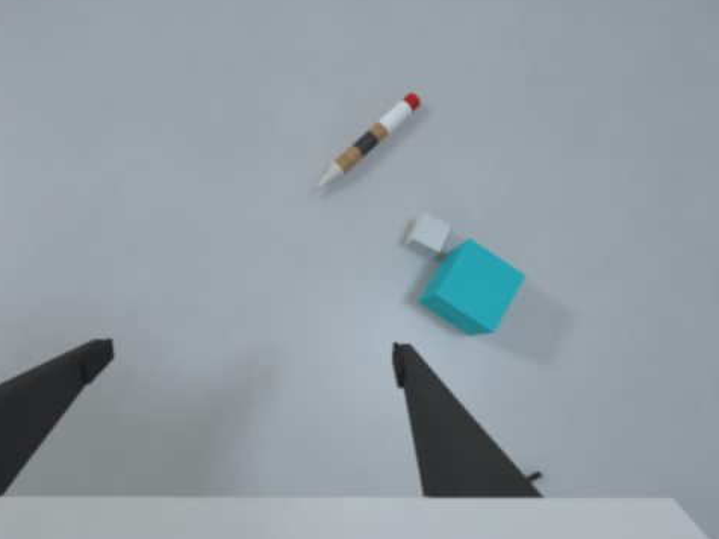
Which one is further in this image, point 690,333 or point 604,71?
point 604,71

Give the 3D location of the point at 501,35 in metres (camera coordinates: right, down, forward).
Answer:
(0.102, -0.168, 0.358)

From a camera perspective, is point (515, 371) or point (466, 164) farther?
point (466, 164)

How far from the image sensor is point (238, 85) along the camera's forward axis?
32.3cm

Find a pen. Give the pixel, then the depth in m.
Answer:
[370,140], 0.318 m

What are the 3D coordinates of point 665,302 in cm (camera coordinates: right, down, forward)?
(20.7, 2.2, 33.9)

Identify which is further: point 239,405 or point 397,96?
point 397,96

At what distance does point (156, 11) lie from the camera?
0.324 meters

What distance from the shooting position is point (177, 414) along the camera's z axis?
0.929 feet

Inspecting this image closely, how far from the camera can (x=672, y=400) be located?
32.8 cm

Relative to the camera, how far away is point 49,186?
295 mm

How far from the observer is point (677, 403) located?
1.075 feet

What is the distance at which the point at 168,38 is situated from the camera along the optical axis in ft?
1.055

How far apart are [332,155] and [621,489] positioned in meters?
0.279

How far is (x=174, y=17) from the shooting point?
0.325 m

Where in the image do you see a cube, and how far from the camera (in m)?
(429, 235), 0.303 m

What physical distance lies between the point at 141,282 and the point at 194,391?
0.234ft

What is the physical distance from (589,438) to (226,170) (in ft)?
0.931

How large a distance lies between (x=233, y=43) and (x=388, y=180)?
13.7cm
